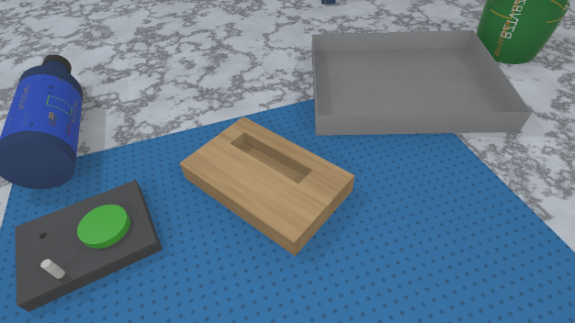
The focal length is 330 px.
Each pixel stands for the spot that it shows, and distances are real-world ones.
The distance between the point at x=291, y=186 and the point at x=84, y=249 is 0.18 metres.
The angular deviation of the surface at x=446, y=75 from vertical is 90 degrees.
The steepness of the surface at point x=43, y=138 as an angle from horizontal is 38 degrees.
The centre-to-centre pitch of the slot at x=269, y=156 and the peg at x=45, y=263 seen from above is 0.20 metres.
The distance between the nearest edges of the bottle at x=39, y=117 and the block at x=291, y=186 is 0.10 metres.
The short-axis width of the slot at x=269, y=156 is 0.02 metres.
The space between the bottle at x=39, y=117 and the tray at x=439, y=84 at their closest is 0.24 metres.
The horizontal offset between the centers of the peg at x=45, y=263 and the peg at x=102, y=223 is 0.05 metres.
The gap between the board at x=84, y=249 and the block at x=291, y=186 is 0.04 metres.
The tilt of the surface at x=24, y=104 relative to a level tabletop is 2 degrees.
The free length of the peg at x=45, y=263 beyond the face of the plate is 0.02 metres.
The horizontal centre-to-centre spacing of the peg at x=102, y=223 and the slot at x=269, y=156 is 0.16 metres.
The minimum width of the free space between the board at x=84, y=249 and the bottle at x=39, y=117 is 0.04 metres.
